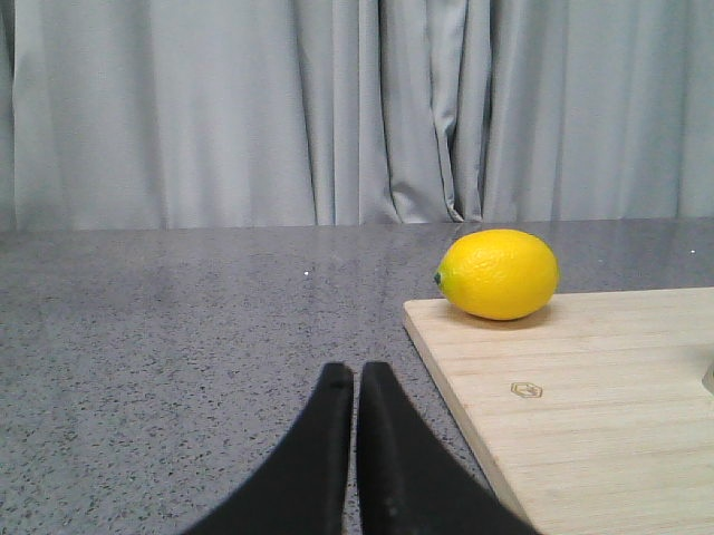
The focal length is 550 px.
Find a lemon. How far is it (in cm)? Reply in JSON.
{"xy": [499, 273], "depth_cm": 36.7}
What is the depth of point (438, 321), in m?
0.40
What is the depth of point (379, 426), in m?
0.09
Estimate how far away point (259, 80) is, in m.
0.69
